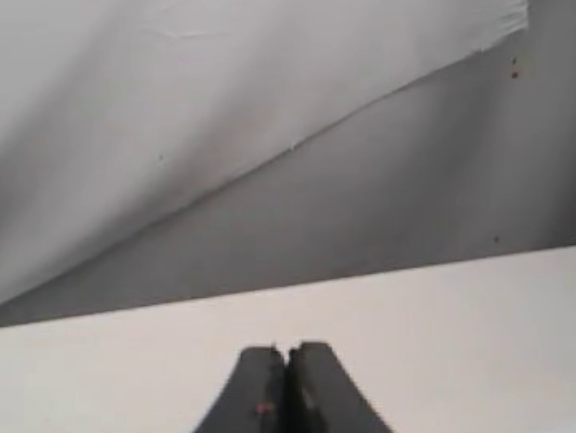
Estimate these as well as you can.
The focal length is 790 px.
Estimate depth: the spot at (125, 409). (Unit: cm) 59.0 cm.
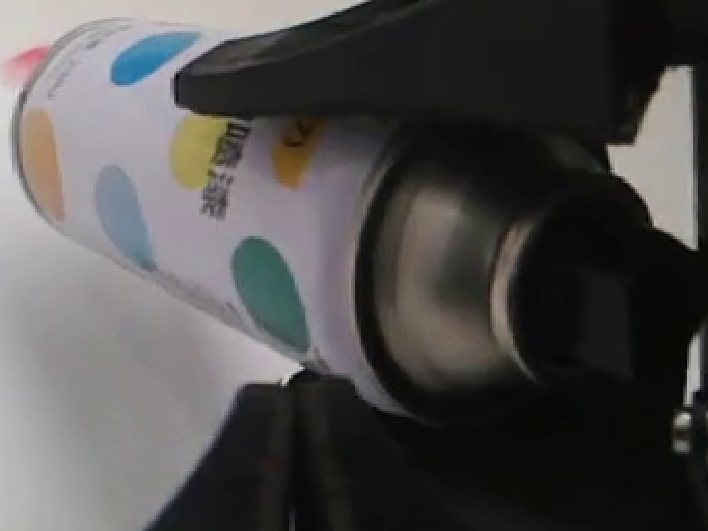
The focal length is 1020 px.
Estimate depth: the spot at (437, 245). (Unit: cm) 14.4 cm.
